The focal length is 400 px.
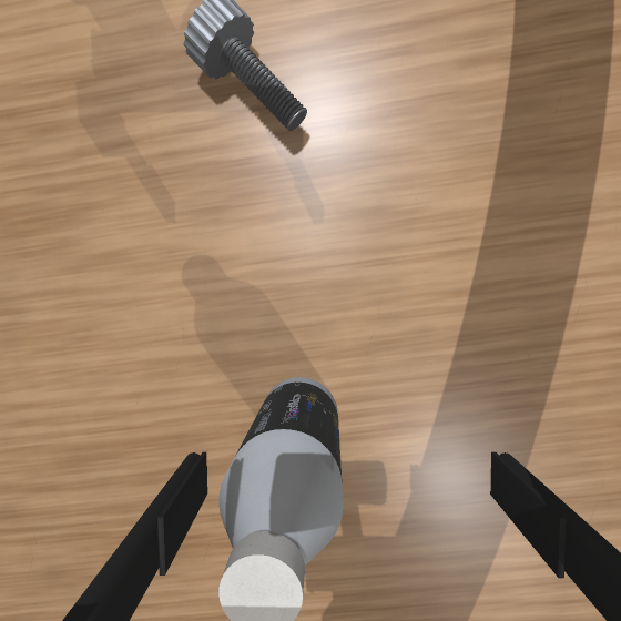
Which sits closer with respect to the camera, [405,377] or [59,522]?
[405,377]

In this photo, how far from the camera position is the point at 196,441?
1.088 ft

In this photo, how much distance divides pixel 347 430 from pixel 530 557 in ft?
0.600

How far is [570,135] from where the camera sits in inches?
11.67

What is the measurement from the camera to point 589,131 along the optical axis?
0.296m

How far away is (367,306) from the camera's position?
315 mm

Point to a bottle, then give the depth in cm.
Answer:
(281, 501), 16.8 cm

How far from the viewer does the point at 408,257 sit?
0.310 m

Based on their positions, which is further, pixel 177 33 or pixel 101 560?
pixel 101 560

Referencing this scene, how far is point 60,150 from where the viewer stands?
0.317 metres

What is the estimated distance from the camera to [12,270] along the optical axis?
12.87 inches

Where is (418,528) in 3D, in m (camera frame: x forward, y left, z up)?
(0.328, -0.090, -0.180)

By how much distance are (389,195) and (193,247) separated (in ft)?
0.526

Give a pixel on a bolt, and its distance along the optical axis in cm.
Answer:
(225,47), 27.3 cm

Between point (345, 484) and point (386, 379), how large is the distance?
0.094 meters

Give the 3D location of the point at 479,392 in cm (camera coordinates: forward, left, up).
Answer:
(31.6, -13.5, -6.5)

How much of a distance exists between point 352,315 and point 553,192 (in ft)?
0.586

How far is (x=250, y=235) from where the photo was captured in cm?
31.5
